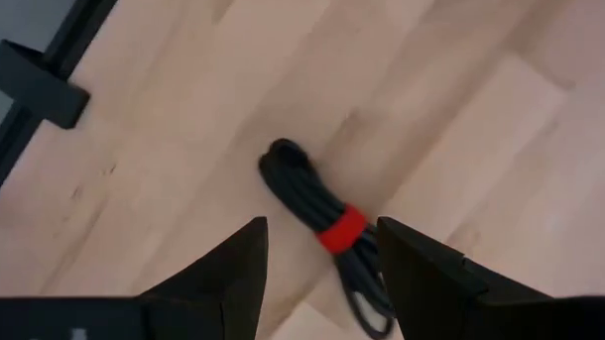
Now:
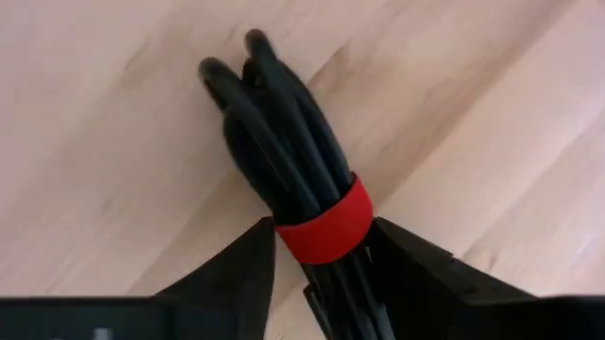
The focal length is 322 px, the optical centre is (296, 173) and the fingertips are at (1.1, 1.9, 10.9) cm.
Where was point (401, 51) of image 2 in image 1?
[391, 107]
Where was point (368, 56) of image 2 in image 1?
[371, 112]
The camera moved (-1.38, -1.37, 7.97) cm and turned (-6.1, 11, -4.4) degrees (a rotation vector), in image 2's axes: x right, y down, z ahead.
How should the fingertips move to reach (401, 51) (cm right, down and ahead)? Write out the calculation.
Same point in image 1: (391, 107)
Lens distortion: small
With the camera's turn undone = (391, 107) rotated by (6.1, -11, 4.4) degrees = (334, 79)
Parallax in x = 334 - 401 = -67 px
Pixels from centre = 334 - 296 = 38 px
Depth = (focal length · move right - pixels from centre · move ahead) / parallax = (322 · (-1.38) - 38 · 7.97) / (-67) = (-444.36 - 302.86) / (-67) = -747.22 / (-67) = 11.2 cm
Right of the camera = (x - centre x) · depth / focal length = (401 - 296) · 11.2 / 322 = 3.7 cm
Down from the camera = (y - centre y) · depth / focal length = (51 - 173) · 11.2 / 322 = -4.2 cm
Offset = (right, down, depth) - fingertips = (3.7, -4.2, 11.2) - (1.1, 1.9, 10.9) = (2.6, -6.1, 0.3) cm
Is that point where the fingertips would close? no
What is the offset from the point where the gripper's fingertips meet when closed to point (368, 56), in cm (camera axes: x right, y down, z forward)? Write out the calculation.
Same point in image 1: (371, 112)
Lens distortion: small
With the camera's turn undone = (371, 112) rotated by (6.1, -11, 4.4) degrees = (315, 81)
Parallax in x = 315 - 368 = -53 px
Pixels from centre = 315 - 296 = 19 px
Depth = (focal length · move right - pixels from centre · move ahead) / parallax = (322 · (-1.38) - 19 · 7.97) / (-53) = (-444.36 - 151.43) / (-53) = -595.79 / (-53) = 11.2 cm
Right of the camera = (x - centre x) · depth / focal length = (368 - 296) · 11.2 / 322 = 2.5 cm
Down from the camera = (y - centre y) · depth / focal length = (56 - 173) · 11.2 / 322 = -4.1 cm
Offset = (right, down, depth) - fingertips = (2.5, -4.1, 11.2) - (1.1, 1.9, 10.9) = (1.4, -6.0, 0.3) cm
Is that point where the fingertips would close? no
